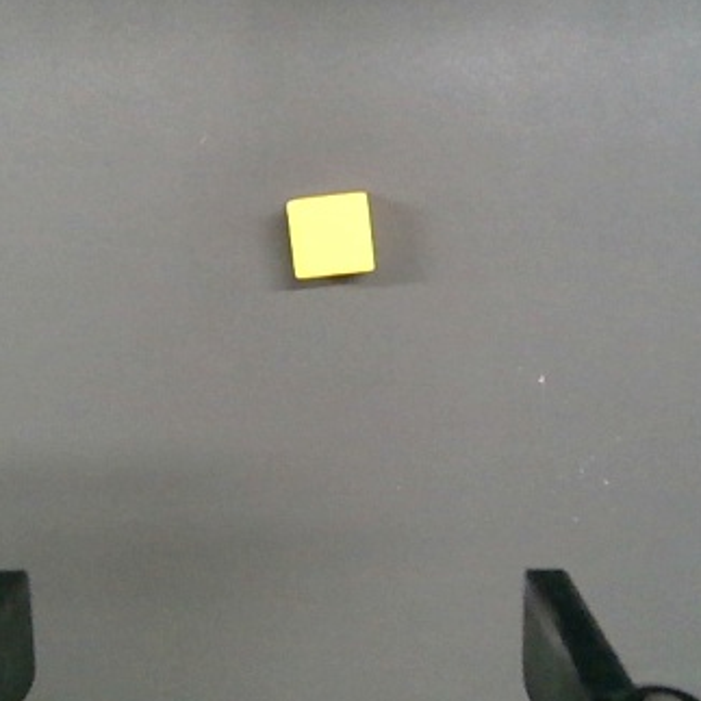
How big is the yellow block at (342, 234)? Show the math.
True size: about 4.9 cm
Opposite edges: (292, 240), (370, 231)
Apparent size = sqrt((370 - 292)^2 + (240 - 231)^2) = 79 px
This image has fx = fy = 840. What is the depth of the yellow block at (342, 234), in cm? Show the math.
Depth = focal length * true size / apparent size = 840 * 4.9 / 79 = 52.1 cm
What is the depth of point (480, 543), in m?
0.602
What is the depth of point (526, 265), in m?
0.574
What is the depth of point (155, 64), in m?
0.571
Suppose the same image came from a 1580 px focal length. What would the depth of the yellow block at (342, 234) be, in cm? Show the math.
Depth = focal length * true size / apparent size = 1580 * 4.9 / 79 = 98.0 cm
